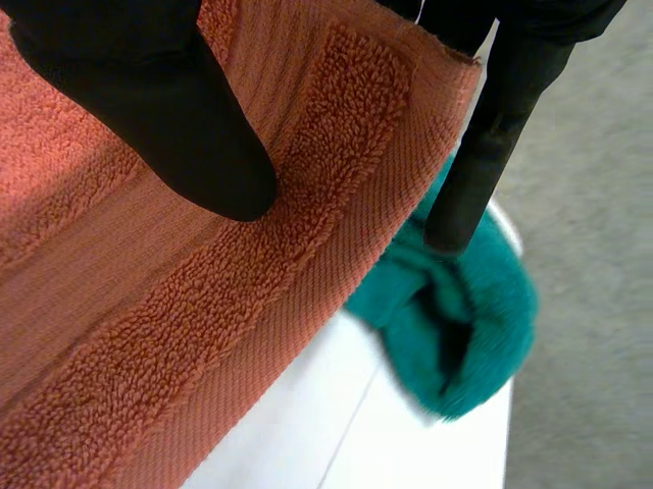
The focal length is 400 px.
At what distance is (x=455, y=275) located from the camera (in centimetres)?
23.7

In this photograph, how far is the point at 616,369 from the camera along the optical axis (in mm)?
640

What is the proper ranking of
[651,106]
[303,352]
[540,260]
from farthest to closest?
[540,260], [651,106], [303,352]

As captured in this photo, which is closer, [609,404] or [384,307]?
[384,307]

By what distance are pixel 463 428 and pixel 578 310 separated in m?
0.465

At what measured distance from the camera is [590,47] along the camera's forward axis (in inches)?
18.89

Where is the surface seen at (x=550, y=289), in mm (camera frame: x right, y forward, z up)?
(360, 632, -77)

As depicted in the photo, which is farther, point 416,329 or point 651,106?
point 651,106

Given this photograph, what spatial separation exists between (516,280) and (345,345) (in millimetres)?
105

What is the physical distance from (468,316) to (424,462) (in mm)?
90

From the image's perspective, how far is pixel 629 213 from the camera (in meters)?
0.538

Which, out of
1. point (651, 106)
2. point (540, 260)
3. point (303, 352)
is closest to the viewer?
point (303, 352)

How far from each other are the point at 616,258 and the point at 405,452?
0.513 m

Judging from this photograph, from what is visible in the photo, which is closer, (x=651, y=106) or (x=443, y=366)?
(x=443, y=366)

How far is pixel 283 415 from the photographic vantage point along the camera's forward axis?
192 millimetres

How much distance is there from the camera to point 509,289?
22.5 cm

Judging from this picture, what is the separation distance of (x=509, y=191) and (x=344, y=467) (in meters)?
0.511

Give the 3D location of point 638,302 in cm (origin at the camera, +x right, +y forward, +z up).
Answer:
(46.1, 58.2, -8.9)

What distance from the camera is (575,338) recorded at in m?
0.647

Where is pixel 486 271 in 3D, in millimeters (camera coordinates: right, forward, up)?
(92, 225, -17)

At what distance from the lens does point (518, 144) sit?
561 millimetres

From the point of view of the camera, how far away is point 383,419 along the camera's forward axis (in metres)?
0.232
